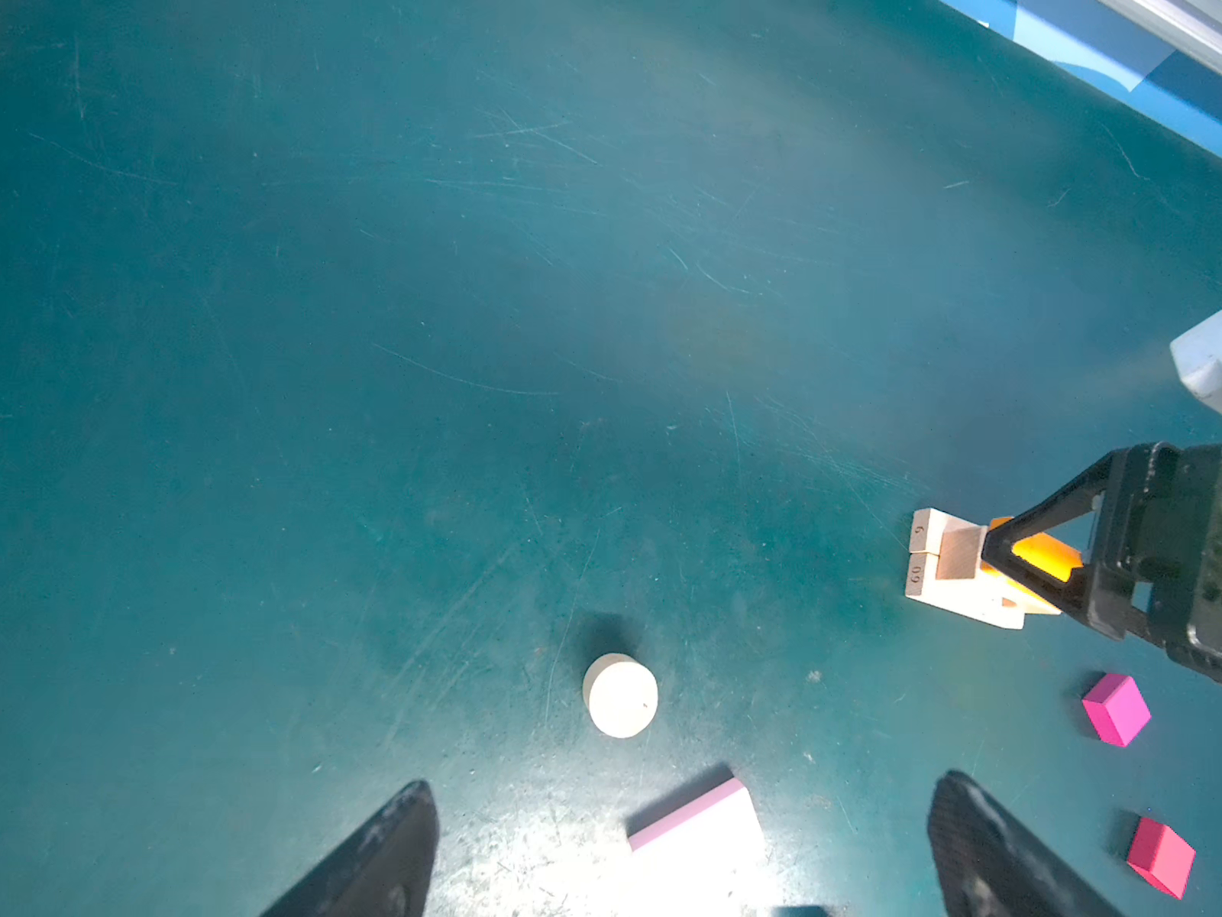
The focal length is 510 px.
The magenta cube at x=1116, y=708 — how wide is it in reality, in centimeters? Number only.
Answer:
3.5
